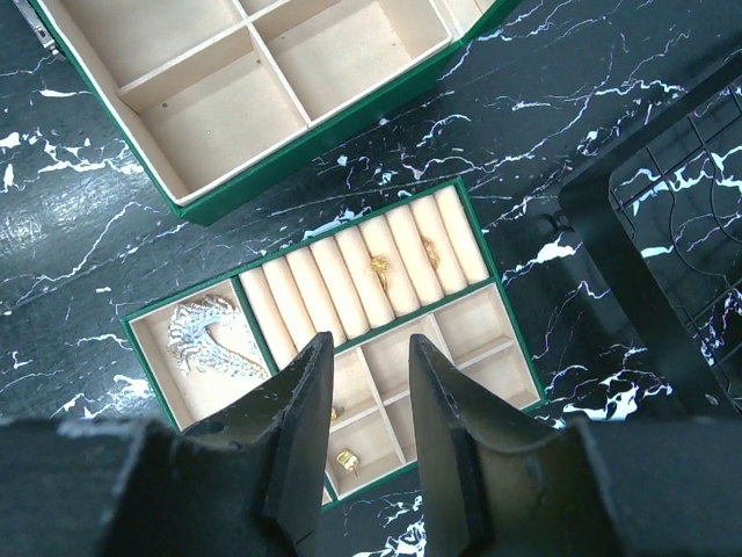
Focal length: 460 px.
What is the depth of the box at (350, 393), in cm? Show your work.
Actual size ≈ 15.4 cm
Endpoints: (289, 247), (384, 475)
Apparent size = sqrt((384 - 289)^2 + (475 - 247)^2) = 247 px
Distance = focal length * actual size / apparent size = 460 * 15.4 / 247 = 28.7 cm
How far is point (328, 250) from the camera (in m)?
0.270
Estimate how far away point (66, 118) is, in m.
0.266
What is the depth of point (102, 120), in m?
0.268
